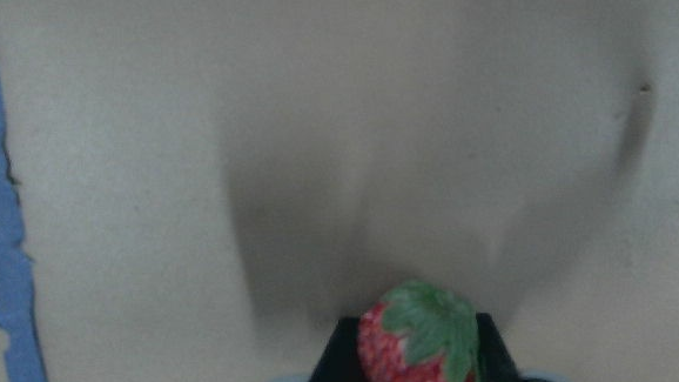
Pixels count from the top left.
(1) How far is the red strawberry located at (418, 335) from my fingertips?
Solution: About 3.6 cm
